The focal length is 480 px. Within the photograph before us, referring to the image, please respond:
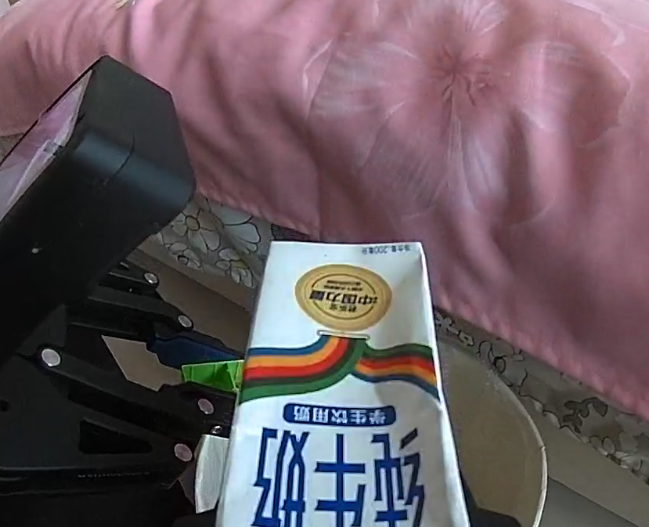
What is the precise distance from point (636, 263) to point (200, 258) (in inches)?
14.74

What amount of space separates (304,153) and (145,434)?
173mm

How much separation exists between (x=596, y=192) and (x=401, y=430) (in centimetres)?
14.5

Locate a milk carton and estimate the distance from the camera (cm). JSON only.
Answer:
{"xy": [341, 467], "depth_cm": 8.8}

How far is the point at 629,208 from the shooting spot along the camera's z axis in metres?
0.170

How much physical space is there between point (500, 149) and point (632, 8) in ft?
0.408

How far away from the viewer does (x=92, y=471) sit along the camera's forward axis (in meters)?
0.117

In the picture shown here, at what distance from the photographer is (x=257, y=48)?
0.253m

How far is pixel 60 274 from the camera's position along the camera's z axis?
0.096 m

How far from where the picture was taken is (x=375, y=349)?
115 millimetres

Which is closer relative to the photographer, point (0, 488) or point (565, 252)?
point (0, 488)

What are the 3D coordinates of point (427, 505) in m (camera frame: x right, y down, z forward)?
(0.019, 0.044, 0.079)

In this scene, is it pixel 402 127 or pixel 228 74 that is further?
pixel 228 74

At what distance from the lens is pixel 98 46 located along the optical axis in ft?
1.076

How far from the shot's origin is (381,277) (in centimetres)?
13.8

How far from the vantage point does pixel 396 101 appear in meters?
0.219

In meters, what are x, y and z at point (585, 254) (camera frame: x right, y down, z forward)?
(0.113, -0.008, 0.188)

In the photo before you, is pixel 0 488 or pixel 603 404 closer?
pixel 0 488
